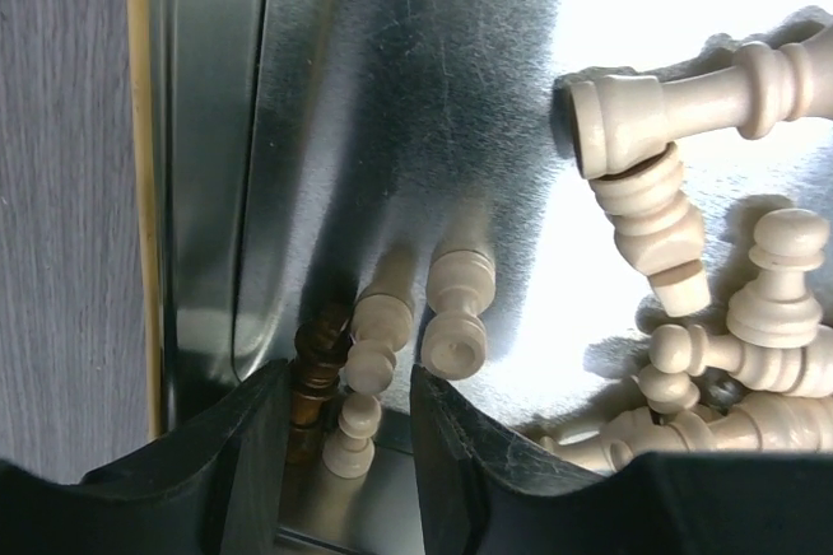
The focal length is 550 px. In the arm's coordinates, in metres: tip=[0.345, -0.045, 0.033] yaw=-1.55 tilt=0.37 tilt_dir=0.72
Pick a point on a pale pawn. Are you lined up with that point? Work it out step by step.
Pale pawn: at (776, 311)
Going straight down, the gripper lands at: (345, 375)
Gap right in the picture ≈ 0.092 m
Gap up in the picture ≈ 0.035 m
Picture right, in the arm's axes = (cos(yaw), sin(yaw)) = (cos(-1.55), sin(-1.55)) = (0.021, -1.000)
Picture up, in the arm's axes = (-sin(yaw), cos(yaw)) = (1.000, 0.021)
Move = gap right · picture right + gap up · picture up = 0.092 · (0.021, -1.000) + 0.035 · (1.000, 0.021) = (0.037, -0.091) m
Goal = tip + move = (0.345, -0.045) + (0.037, -0.091) = (0.382, -0.136) m
Length of the move = √(0.037² + (-0.091)²) = 0.098 m
Lined up (within 0.02 m)? 0.098 ≥ 0.02, so no
